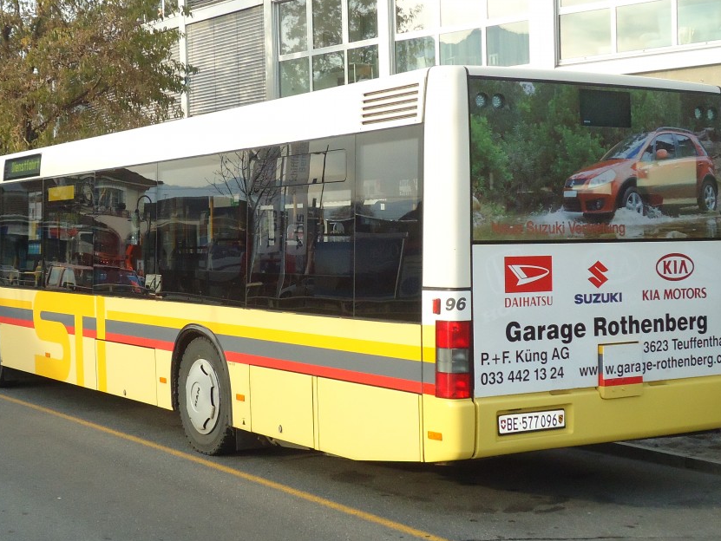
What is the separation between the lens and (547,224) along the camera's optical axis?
6750mm

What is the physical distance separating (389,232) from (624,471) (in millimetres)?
2973

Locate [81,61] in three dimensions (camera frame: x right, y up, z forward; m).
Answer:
(-5.43, 4.07, 20.42)

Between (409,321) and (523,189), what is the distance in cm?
110

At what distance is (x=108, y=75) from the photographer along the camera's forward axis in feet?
67.9

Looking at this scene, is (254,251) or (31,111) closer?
(254,251)

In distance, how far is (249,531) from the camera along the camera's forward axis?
6.44 m

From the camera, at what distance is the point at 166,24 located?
27227mm

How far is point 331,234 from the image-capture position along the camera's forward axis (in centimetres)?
733

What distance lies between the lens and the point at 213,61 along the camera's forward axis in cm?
2590

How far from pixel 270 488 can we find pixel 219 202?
2.40m

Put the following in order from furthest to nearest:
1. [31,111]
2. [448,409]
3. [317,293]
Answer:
1. [31,111]
2. [317,293]
3. [448,409]

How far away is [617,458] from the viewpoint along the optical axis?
8.76m

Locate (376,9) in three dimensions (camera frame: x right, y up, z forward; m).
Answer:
(0.31, 5.25, 21.22)

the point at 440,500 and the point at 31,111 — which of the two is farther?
the point at 31,111

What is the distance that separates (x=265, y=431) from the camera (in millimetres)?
8052

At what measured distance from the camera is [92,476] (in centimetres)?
801

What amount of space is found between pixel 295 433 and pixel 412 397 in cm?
140

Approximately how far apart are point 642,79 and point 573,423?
7.80 ft

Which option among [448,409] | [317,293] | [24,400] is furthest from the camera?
[24,400]

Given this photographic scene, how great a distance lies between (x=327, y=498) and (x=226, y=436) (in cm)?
158

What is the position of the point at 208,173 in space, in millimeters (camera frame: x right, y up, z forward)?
(-1275, 812, 8846)

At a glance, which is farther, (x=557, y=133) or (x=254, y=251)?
(x=254, y=251)
